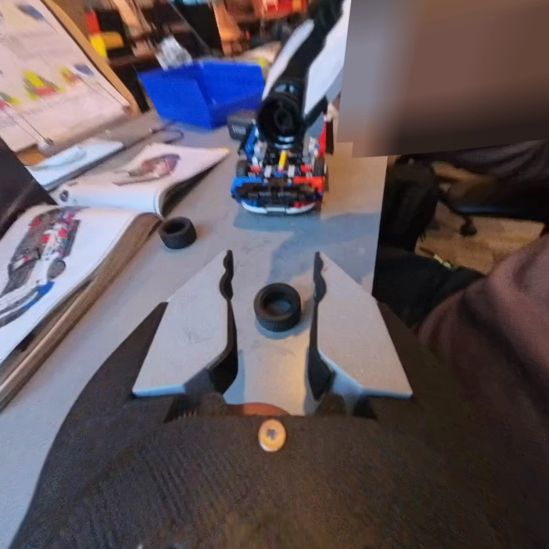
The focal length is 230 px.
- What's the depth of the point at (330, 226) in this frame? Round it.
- Around 12 inches.
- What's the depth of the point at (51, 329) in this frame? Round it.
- Around 8 inches.
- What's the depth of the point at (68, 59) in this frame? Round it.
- Around 18 inches.
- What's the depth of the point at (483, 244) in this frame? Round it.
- Around 46 inches.
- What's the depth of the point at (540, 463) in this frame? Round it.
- Around 5 inches.
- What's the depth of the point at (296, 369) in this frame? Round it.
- Around 7 inches.
